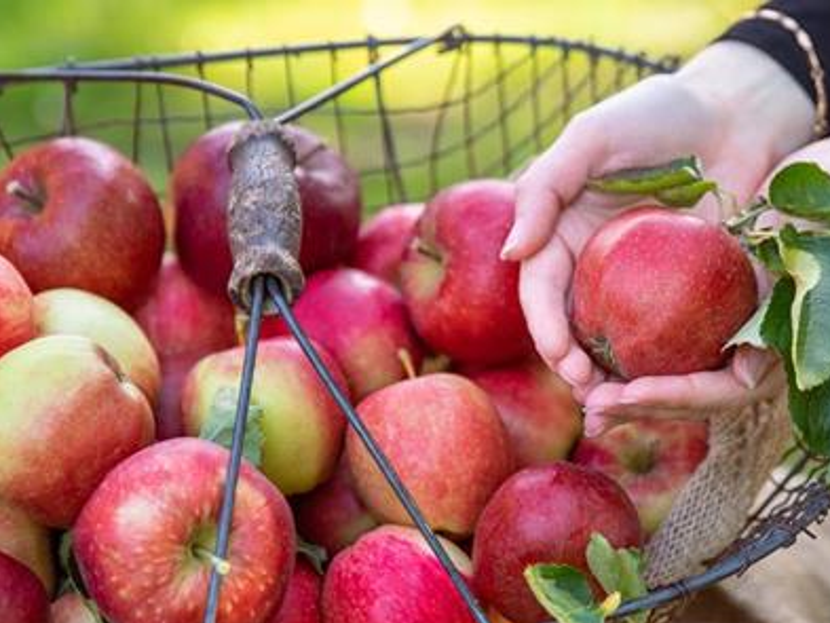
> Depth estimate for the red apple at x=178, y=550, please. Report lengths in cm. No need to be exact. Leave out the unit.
88
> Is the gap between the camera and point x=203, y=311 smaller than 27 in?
nope
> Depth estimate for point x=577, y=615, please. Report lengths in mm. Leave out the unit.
860
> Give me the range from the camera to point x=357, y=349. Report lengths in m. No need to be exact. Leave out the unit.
1.03
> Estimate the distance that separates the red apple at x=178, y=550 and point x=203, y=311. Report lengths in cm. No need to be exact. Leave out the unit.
20
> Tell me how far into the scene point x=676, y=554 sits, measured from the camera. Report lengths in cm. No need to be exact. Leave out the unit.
95
